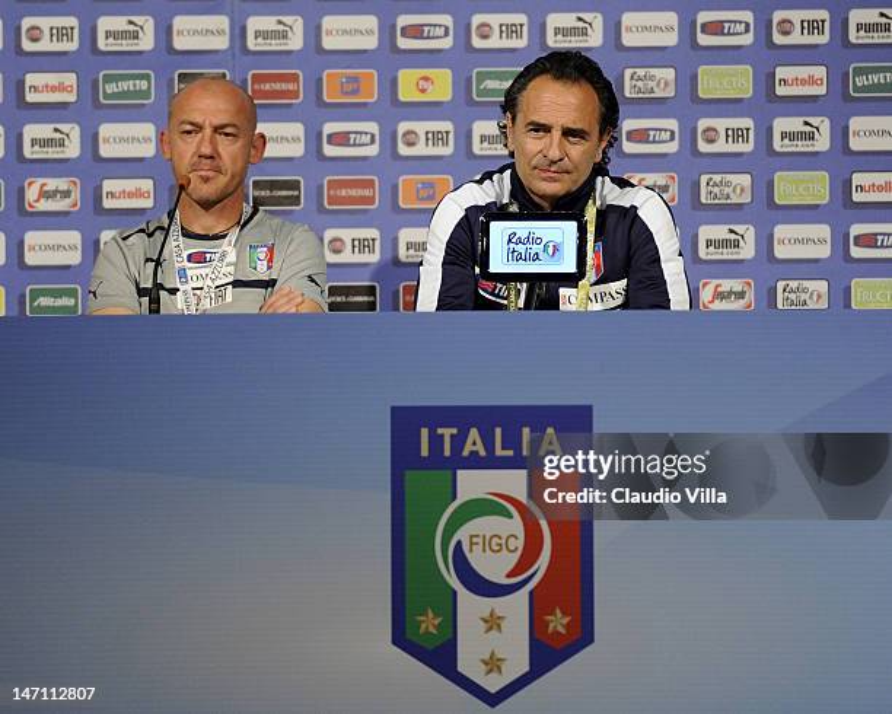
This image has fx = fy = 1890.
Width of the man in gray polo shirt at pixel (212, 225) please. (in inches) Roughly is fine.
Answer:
22 inches
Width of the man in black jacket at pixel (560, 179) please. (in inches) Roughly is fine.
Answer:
23 inches
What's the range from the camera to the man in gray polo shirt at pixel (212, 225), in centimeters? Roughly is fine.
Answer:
The man in gray polo shirt at pixel (212, 225) sits about 462 centimeters away.
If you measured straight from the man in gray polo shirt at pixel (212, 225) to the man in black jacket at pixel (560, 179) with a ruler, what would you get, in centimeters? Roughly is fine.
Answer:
Roughly 88 centimeters.
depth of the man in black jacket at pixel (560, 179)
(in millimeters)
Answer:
That's 4353 millimeters.
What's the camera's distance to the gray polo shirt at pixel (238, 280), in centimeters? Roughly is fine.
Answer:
Around 448 centimeters.
